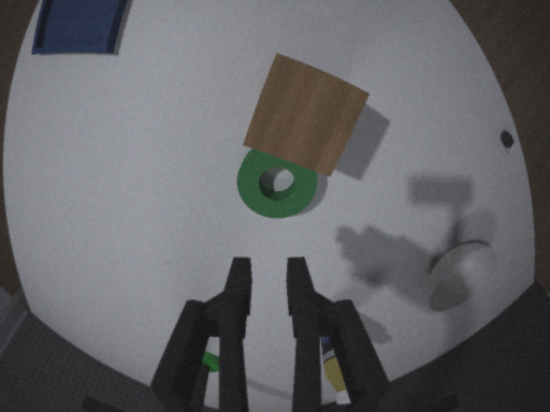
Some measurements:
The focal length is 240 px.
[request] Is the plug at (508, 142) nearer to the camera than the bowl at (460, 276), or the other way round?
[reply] The plug.
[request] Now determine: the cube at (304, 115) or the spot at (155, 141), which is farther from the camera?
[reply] The spot at (155, 141).
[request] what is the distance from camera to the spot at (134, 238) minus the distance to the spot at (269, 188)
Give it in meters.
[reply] 0.037 metres.
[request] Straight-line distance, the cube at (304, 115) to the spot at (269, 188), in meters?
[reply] 0.102 metres.
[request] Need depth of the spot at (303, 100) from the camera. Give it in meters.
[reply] 0.129 metres.
